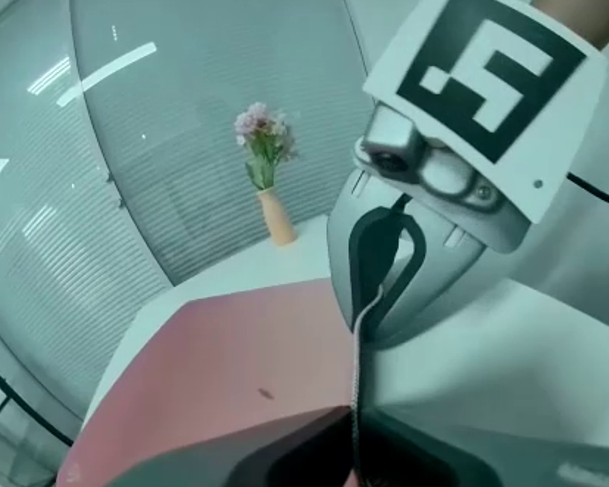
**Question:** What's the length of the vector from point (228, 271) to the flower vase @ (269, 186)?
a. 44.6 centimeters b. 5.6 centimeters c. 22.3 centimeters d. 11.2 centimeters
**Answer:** c.

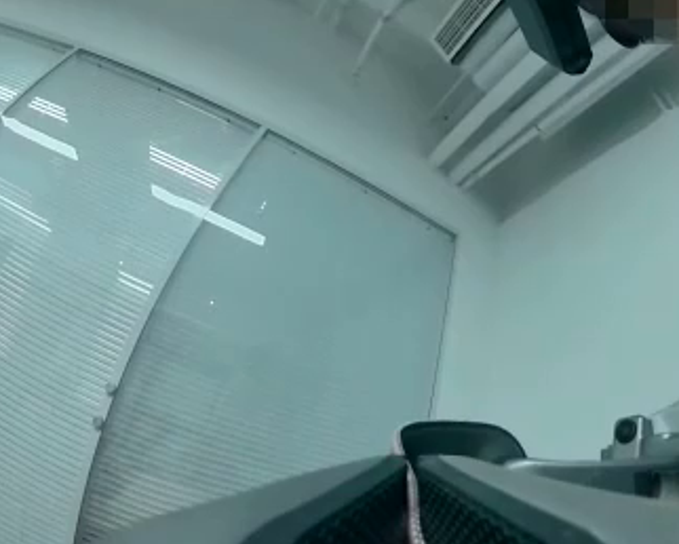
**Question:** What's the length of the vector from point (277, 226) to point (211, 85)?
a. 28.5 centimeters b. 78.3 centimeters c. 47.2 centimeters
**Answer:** b.

